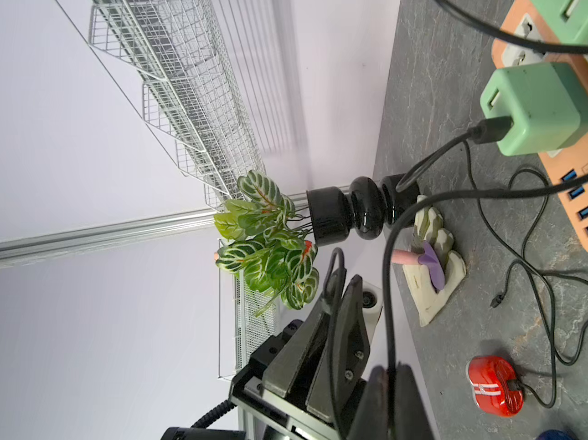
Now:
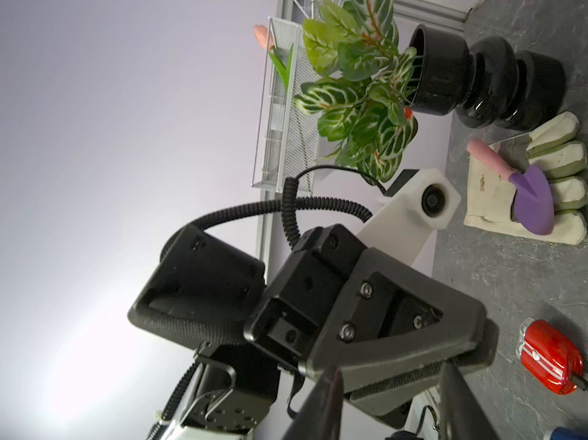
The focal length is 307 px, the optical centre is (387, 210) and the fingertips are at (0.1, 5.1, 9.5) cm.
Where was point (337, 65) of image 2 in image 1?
[243, 232]
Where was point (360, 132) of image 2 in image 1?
[274, 269]
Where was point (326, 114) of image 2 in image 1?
[246, 268]
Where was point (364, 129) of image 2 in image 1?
[276, 266]
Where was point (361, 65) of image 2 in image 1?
[261, 225]
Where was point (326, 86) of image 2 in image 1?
[235, 245]
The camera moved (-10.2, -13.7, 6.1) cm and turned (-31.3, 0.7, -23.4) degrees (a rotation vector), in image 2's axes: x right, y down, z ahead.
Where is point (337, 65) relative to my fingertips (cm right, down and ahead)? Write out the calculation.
In image 1: (243, 232)
Lens distortion: small, but non-square pixels can throw off triangulation
Depth by eye: about 28.0 cm
Right of the camera: about -4.6 cm
Down from the camera: about -12.4 cm
From the fingertips = (right, down, depth) - fingertips = (-4.6, -12.4, 28.0) - (0.1, 5.1, 9.5) = (-4.7, -17.5, 18.5) cm
Between the fingers? no
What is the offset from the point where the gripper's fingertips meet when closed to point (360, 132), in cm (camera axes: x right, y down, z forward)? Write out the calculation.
In image 1: (274, 269)
Lens distortion: small, but non-square pixels can throw off triangulation
Depth by eye: about 31.7 cm
Right of the camera: about -2.7 cm
Down from the camera: about -7.6 cm
From the fingertips = (right, down, depth) - fingertips = (-2.7, -7.6, 31.7) - (0.1, 5.1, 9.5) = (-2.8, -12.7, 22.2) cm
Between the fingers? no
